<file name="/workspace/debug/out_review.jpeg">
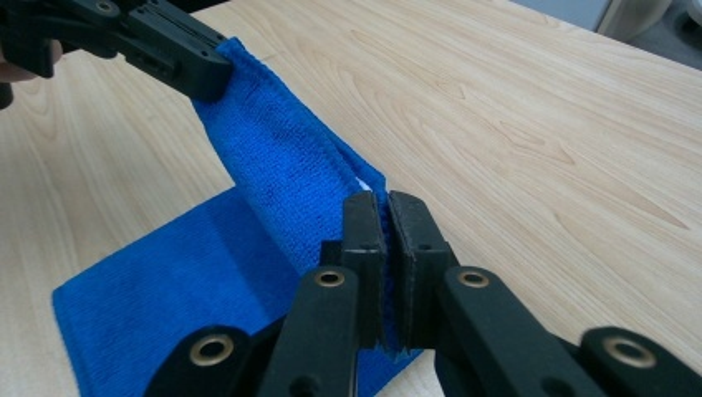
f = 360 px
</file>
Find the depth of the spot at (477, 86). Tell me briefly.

31.2 cm, roughly.

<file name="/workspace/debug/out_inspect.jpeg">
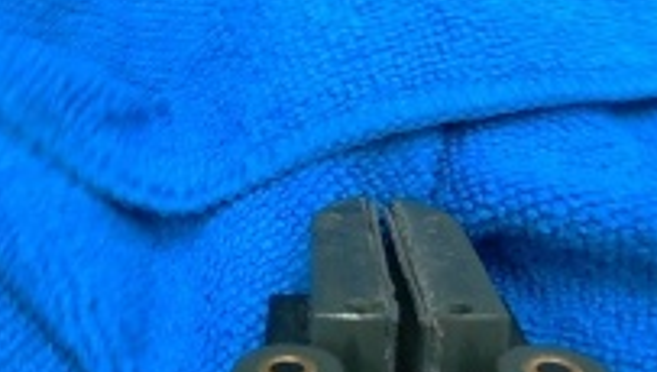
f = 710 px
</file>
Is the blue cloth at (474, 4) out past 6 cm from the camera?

Yes.

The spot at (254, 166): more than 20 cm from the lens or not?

No.

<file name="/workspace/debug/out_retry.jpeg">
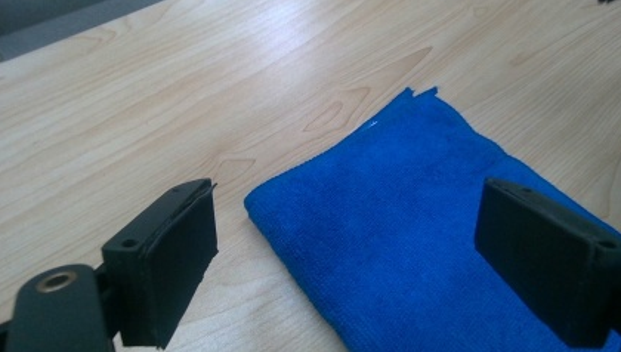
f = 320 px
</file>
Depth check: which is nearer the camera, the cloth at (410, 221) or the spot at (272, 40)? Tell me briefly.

That would be the cloth at (410, 221).

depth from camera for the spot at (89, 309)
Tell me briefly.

5.4 cm from the camera.

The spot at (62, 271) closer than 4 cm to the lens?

No.

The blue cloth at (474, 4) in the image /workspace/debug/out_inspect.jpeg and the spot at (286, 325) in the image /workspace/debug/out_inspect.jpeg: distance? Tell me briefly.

I'd say 5.4 cm.

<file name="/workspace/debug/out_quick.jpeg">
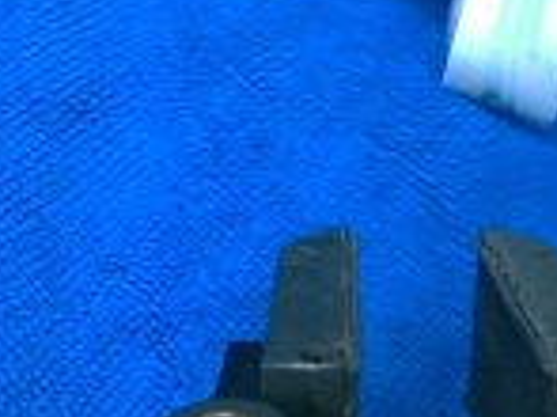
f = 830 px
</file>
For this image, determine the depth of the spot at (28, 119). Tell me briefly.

The spot at (28, 119) sits about 15.2 cm away.

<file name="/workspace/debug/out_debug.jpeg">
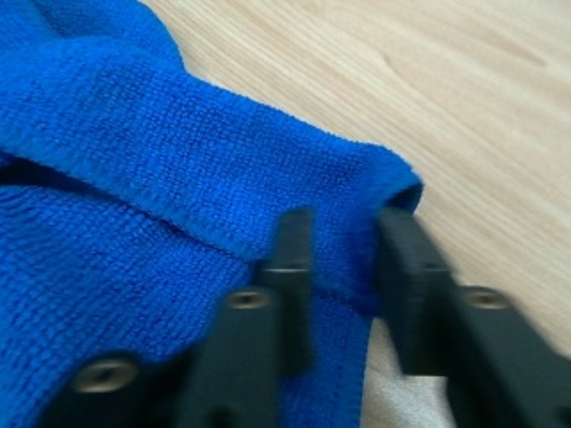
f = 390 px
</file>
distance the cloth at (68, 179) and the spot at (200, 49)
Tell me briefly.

~9.8 cm

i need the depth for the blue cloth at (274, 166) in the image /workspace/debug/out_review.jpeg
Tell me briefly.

That's 14.2 cm.

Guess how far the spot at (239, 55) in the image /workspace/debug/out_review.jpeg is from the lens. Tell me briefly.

Close to 14.6 cm.

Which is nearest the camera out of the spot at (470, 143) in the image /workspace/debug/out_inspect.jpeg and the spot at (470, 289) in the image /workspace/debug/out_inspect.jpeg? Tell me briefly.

The spot at (470, 289) in the image /workspace/debug/out_inspect.jpeg is nearer.

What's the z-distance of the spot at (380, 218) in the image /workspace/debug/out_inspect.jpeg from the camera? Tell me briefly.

The spot at (380, 218) in the image /workspace/debug/out_inspect.jpeg sits about 9.1 cm away.

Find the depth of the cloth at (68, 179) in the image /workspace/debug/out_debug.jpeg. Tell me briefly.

Around 9.5 cm.

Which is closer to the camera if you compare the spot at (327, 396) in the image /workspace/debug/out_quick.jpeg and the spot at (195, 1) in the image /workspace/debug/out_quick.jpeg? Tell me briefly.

It's the spot at (327, 396) in the image /workspace/debug/out_quick.jpeg.

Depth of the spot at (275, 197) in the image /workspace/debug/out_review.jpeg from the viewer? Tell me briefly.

Roughly 13.2 cm.

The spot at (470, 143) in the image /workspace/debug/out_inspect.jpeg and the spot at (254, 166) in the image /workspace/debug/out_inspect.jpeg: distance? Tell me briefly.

Looks like 2.9 cm.

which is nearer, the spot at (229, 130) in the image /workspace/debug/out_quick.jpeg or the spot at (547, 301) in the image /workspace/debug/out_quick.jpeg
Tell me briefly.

The closer one is the spot at (547, 301) in the image /workspace/debug/out_quick.jpeg.

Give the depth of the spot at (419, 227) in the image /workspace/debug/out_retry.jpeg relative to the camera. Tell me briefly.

Approximately 17.7 cm.

